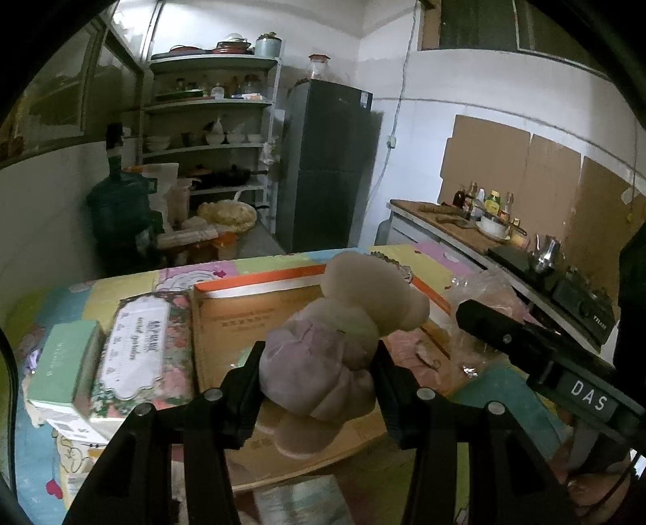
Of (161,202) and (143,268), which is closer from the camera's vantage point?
(143,268)

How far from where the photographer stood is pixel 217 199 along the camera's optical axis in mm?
1779

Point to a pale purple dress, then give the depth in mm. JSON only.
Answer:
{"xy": [323, 363], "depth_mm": 91}

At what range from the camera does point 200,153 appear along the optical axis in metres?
1.636

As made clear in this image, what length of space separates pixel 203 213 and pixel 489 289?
142.4 cm

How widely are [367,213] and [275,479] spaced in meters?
2.327

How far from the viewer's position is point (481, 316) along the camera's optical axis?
0.390 ft

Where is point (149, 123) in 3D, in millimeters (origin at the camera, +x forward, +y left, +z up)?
(1266, 1324, 1219)

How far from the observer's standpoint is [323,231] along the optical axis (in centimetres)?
217.2

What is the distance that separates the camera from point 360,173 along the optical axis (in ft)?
6.601

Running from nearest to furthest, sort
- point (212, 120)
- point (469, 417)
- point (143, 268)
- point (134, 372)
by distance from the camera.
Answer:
point (469, 417) → point (134, 372) → point (143, 268) → point (212, 120)

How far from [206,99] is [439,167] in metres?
1.733

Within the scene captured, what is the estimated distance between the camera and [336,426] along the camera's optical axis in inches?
3.54

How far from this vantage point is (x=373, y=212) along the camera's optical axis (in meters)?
2.181

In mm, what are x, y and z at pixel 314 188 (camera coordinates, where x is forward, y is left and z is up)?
(1878, 51, 736)

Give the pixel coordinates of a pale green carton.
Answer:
(65, 368)

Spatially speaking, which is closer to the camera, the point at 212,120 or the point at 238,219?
the point at 238,219

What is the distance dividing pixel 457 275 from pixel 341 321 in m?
0.437

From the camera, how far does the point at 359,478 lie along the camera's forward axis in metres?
0.142
